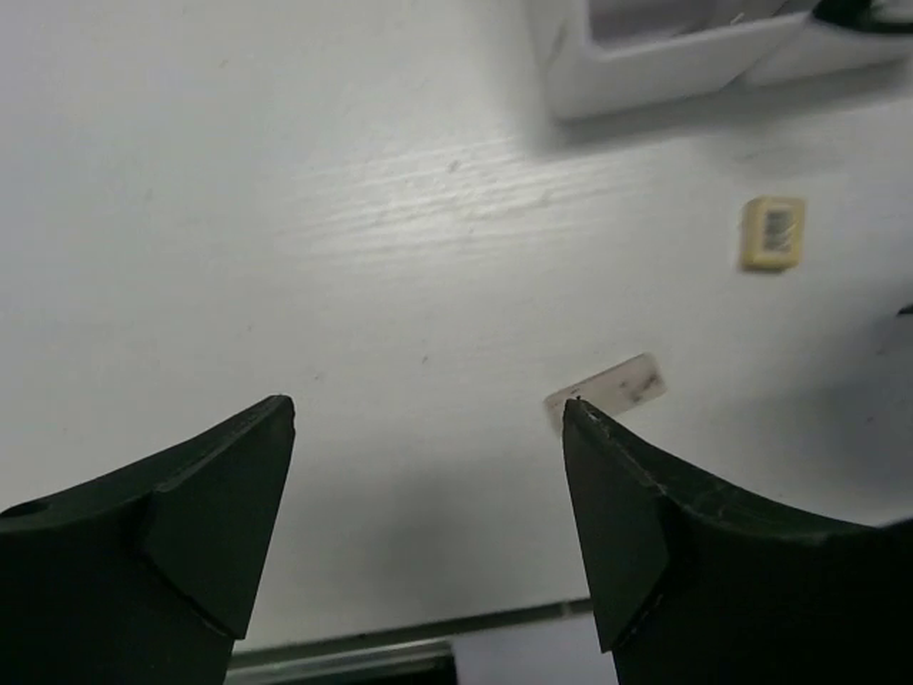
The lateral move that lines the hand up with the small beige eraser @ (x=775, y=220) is 16.3 centimetres right.
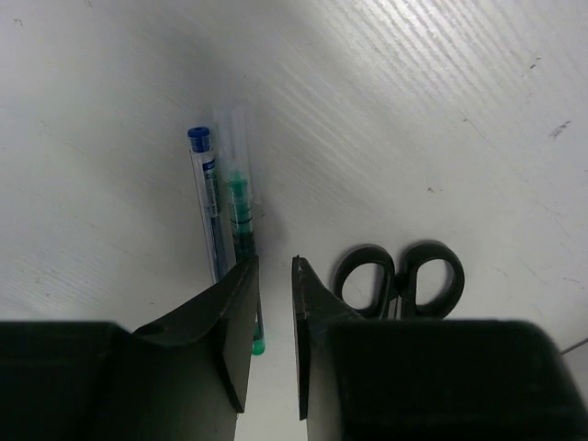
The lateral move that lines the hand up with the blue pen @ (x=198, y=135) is 2.8 centimetres left.
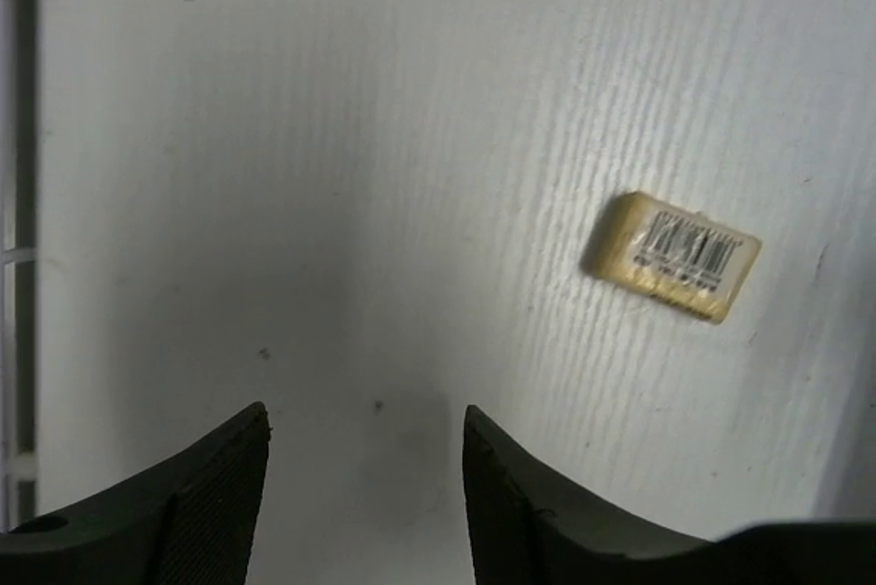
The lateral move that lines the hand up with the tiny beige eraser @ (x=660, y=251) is 7.1 centimetres right.
